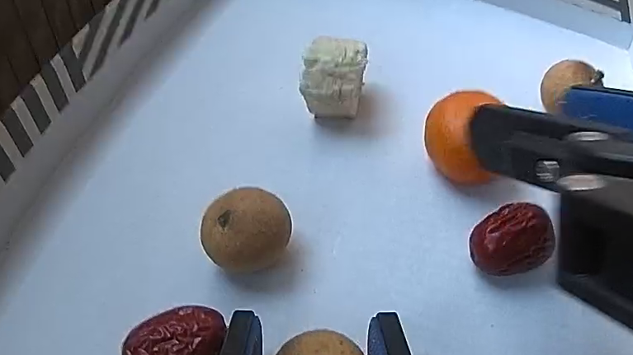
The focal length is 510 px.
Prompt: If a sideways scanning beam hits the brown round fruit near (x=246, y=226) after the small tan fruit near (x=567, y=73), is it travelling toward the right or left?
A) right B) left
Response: B)

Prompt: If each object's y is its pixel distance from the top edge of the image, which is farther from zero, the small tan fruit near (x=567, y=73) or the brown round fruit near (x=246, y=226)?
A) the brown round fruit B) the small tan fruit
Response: A)

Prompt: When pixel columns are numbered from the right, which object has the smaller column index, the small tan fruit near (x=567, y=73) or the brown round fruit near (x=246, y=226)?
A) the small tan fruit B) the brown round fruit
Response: A)

